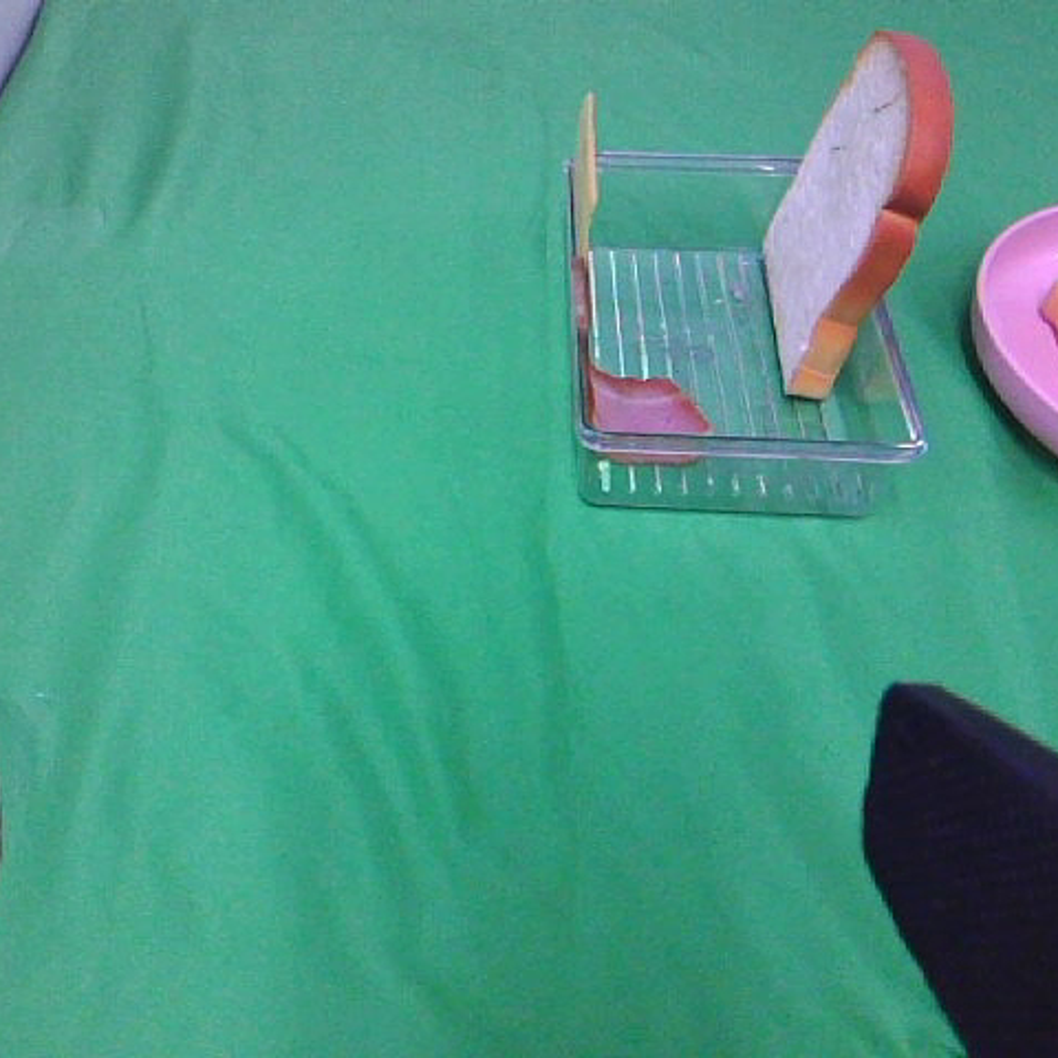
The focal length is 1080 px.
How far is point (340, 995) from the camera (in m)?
0.335
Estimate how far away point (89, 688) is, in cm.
40.1
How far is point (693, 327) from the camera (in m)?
0.531
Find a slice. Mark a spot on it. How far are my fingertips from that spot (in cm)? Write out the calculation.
Where the fingertips would meet: pixel (429, 766), depth ≈ 12.1 cm
Slice: pixel (843, 230), depth ≈ 46.0 cm
Forward = object depth - fingertip depth = 46.0 - 12.1 = 33.9 cm
Right of the fingertips ≈ 17.3 cm
Down from the fingertips ≈ -13.7 cm
Straight-line distance = √(forward² + right² + down²) = √(33.9² + 17.3² + (-13.7)²) = 40.4 cm
